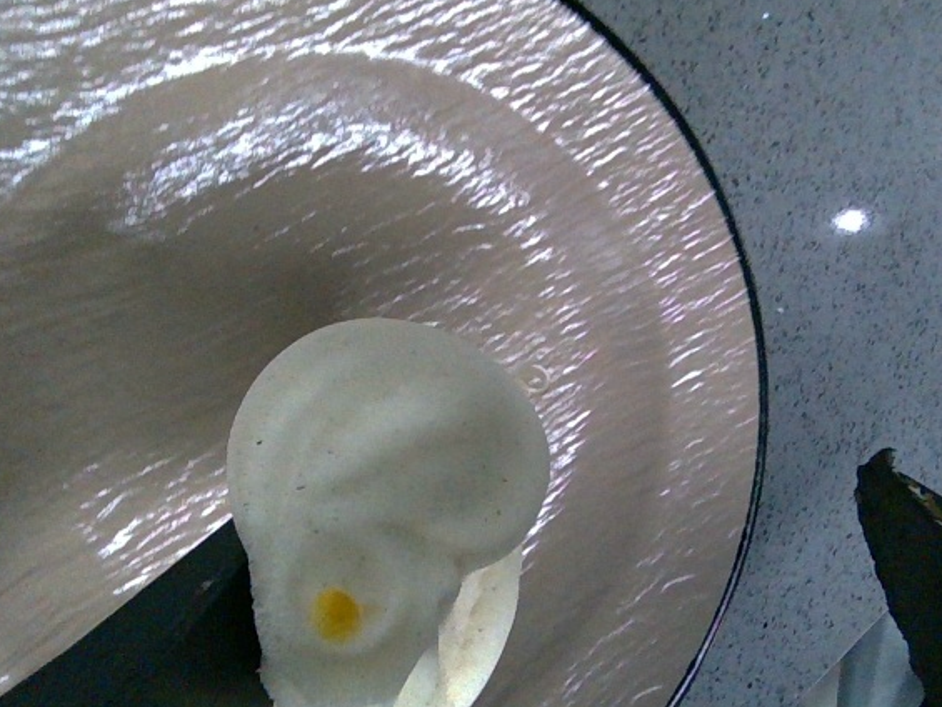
What lateral offset do the fingertips have to make up to be aligned with the small round white steamed bun located at (390, 492)?
Answer: 2.4 cm left
From this vantage point, how far off is the small round white steamed bun located at (390, 492)?
Answer: 7.5 cm
